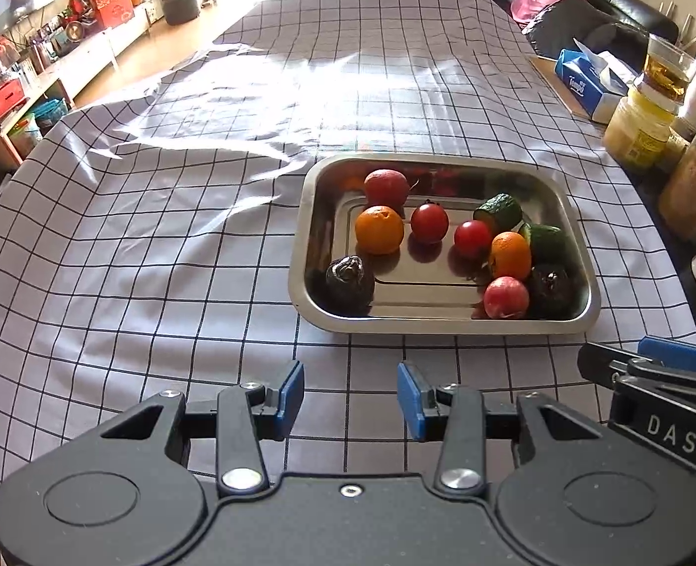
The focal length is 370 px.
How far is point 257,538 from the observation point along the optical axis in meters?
0.046

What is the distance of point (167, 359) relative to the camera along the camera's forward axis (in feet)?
0.897

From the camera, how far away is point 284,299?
11.85 inches

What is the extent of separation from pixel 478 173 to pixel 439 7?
0.527 metres

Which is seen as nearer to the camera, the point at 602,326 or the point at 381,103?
the point at 602,326

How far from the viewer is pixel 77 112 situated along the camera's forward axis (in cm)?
37.1

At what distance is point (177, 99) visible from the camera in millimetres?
490

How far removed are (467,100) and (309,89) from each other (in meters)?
0.216

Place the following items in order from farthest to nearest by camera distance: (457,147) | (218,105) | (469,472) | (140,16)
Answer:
(140,16)
(218,105)
(457,147)
(469,472)

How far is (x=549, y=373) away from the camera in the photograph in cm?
26.1

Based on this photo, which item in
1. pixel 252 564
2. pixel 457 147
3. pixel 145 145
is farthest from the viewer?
pixel 145 145

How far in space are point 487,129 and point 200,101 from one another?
0.408m

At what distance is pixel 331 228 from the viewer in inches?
13.14

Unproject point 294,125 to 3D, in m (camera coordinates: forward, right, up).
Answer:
(0.413, -0.064, 0.189)

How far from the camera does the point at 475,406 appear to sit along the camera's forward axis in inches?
3.50

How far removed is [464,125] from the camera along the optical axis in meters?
0.405

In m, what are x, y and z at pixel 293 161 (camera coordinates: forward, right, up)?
(0.375, -0.057, 0.128)

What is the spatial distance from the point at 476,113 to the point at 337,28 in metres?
0.396

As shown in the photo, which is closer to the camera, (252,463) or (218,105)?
(252,463)

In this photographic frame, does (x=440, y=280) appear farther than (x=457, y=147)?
No

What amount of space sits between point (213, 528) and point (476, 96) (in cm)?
53.2

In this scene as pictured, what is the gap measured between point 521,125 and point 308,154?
0.291 m

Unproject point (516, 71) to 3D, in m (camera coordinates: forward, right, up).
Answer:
(0.525, 0.294, 0.370)
